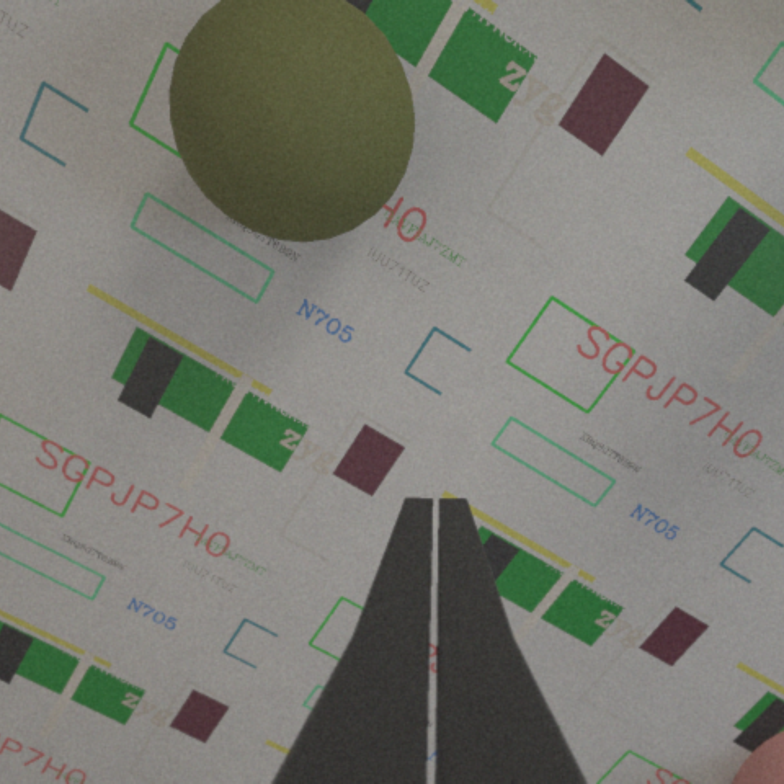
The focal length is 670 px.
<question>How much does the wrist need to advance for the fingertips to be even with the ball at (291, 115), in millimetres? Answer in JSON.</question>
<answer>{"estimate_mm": 53}</answer>
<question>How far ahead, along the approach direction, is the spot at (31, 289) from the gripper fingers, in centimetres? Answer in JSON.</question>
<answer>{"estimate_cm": 12.1}</answer>
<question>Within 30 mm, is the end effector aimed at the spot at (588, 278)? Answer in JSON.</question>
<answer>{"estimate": false}</answer>
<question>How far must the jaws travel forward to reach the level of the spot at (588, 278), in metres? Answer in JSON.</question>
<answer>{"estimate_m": 0.118}</answer>
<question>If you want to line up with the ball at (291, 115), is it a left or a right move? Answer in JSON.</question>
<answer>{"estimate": "left"}</answer>
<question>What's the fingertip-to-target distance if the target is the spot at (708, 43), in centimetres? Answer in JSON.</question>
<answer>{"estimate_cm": 17.8}</answer>
